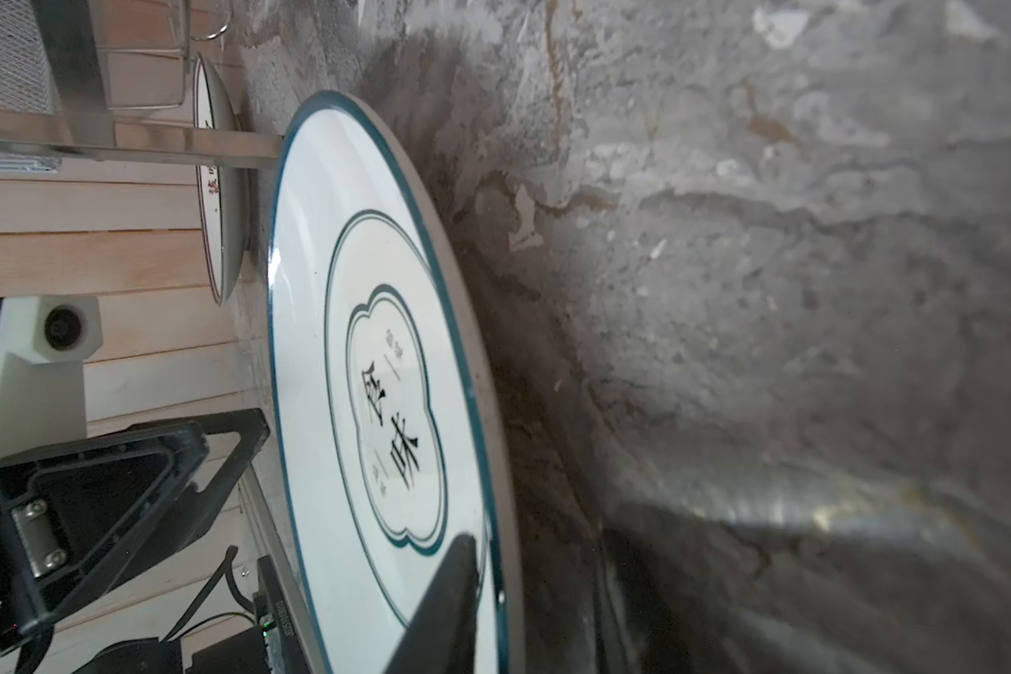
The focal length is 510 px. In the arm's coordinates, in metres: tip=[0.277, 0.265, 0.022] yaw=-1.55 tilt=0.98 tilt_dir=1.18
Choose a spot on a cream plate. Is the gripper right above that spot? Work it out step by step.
Cream plate: at (396, 467)
Spot straight below the gripper: (590, 539)
Gap right in the picture ≈ -0.083 m
Gap up in the picture ≈ -0.017 m, after correcting for the viewing angle (in raw pixels, the point is above the landing spot)
Picture right, in the arm's axes = (cos(yaw), sin(yaw)) = (cos(-1.55), sin(-1.55)) = (0.021, -1.000)
Picture up, in the arm's axes = (-sin(yaw), cos(yaw)) = (1.000, 0.021)
Move = gap right × picture right + gap up × picture up = -0.083 × (0.021, -1.000) + (-0.017) × (1.000, 0.021) = (-0.019, 0.083) m
New position = tip + move = (0.277, 0.265) + (-0.019, 0.083) = (0.258, 0.348) m
Length of the move = √((-0.019)² + 0.083²) = 0.085 m
Lined up (within 0.02 m)? 0.085 ≥ 0.02, so no
